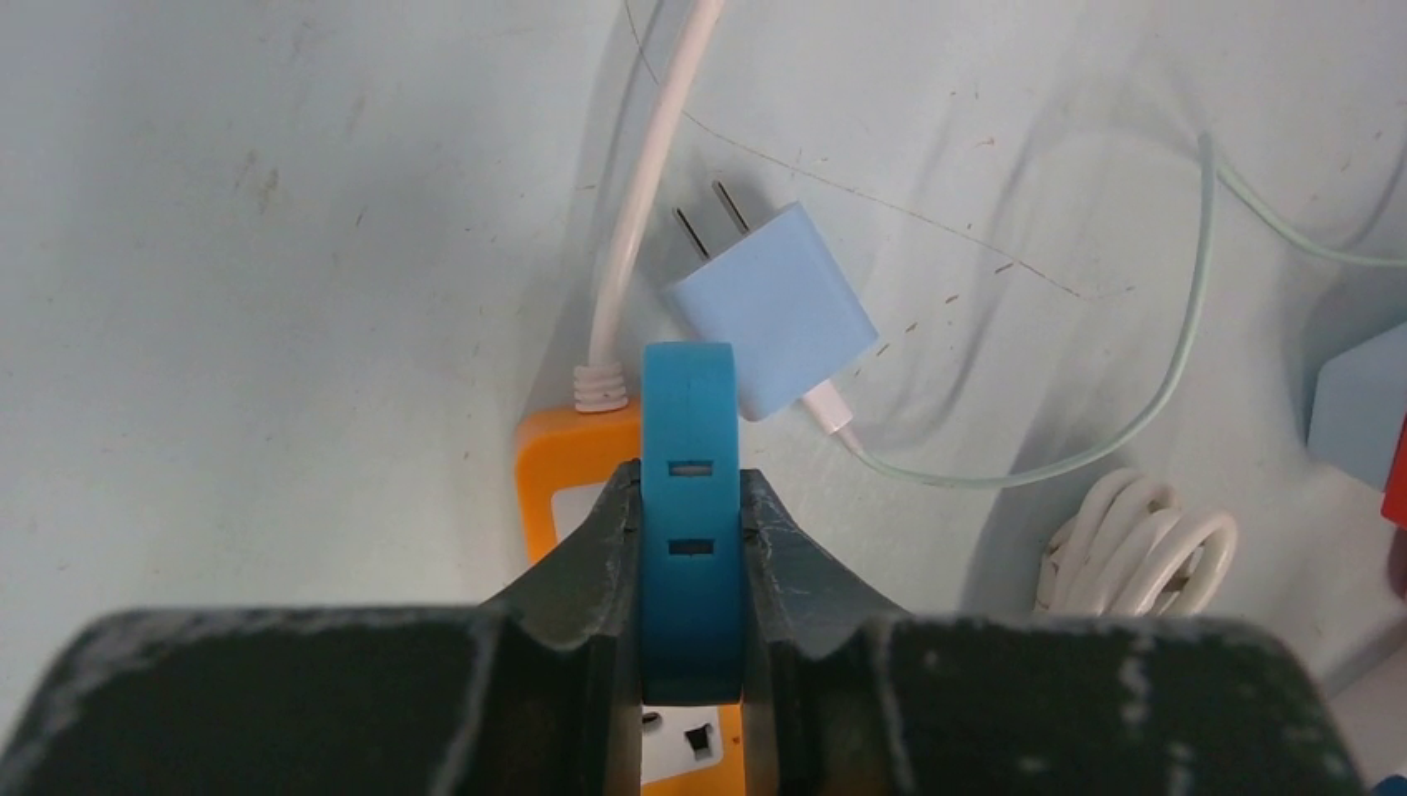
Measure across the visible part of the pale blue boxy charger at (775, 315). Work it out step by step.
Actual span ≈ 4.1 cm
Endpoints: (733, 245), (817, 384)
Span in pixels = √((817 - 733)² + (384 - 245)²) = 162 px
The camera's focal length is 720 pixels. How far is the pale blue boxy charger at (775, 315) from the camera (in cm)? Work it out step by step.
Depth = focal length × actual span / span in pixels = 720 × 4.1 / 162 = 18.2 cm
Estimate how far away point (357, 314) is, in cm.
18.5
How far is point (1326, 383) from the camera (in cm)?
23.6
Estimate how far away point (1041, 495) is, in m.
0.23
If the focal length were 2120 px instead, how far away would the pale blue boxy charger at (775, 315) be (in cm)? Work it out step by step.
Depth = focal length × actual span / span in pixels = 2120 × 4.1 / 162 = 53.7 cm
